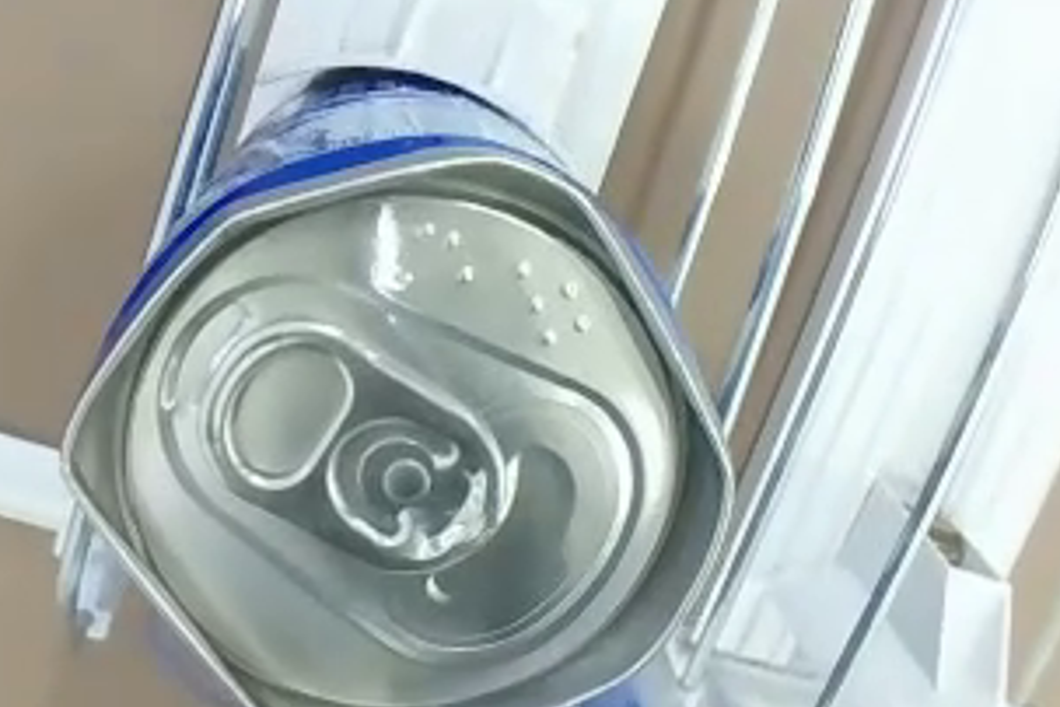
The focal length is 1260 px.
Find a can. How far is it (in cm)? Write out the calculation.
Location: (390, 442)
Edge pixels: (192, 654), (617, 228)
Apparent span = √((617 − 192)² + (654 − 228)²) = 602 px
Physical span ≈ 4.9 cm
Depth = focal length × physical span ÷ apparent span = 1260 × 4.9 ÷ 602 = 10.3 cm
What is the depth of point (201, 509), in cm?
10.0
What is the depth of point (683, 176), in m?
0.23
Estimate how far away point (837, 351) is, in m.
0.24
